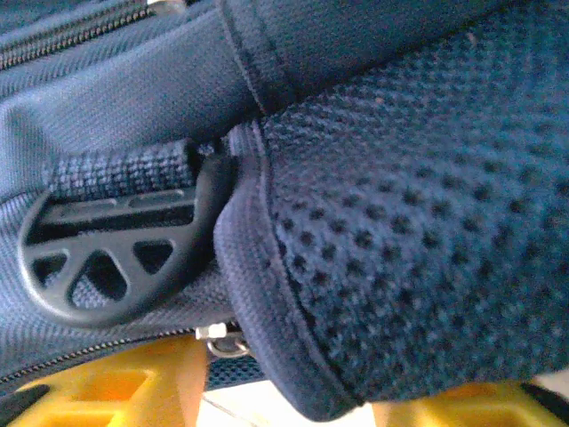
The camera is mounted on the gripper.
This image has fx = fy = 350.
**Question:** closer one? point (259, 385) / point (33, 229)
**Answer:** Point (33, 229).

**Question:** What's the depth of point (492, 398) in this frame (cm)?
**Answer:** 6.0 centimetres.

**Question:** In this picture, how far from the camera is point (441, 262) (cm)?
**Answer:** 5.0 centimetres.

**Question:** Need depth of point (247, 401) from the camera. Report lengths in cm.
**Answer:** 22.3 centimetres.

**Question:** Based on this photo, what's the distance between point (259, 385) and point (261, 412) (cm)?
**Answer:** 1.6 centimetres.

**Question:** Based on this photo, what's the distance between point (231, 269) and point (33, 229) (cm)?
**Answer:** 3.7 centimetres.

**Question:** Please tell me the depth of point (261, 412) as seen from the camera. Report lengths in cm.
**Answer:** 21.3 centimetres.

